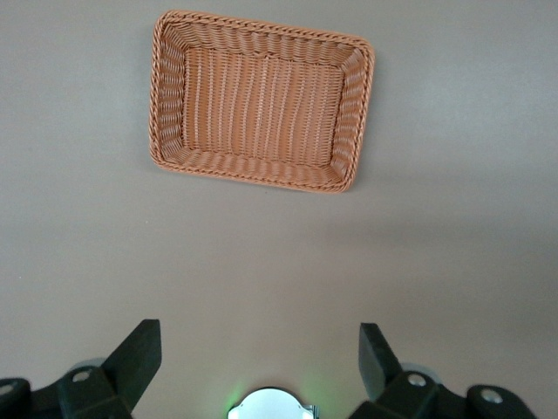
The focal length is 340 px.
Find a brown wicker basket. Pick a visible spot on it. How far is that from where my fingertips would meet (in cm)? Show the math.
Where the fingertips would meet: at (260, 341), depth ≈ 16.4 cm
Brown wicker basket: at (260, 102), depth ≈ 59.3 cm
Ahead = object depth - fingertip depth = 59.3 - 16.4 = 42.9 cm
Right of the fingertips ≈ -2.8 cm
Down from the fingertips ≈ -25.6 cm
Distance = √(ahead² + right² + down²) = √(42.9² + (-2.8)² + (-25.6)²) = 50.0 cm
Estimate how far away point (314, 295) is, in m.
0.677
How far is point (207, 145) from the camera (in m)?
0.613
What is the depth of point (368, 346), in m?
0.132
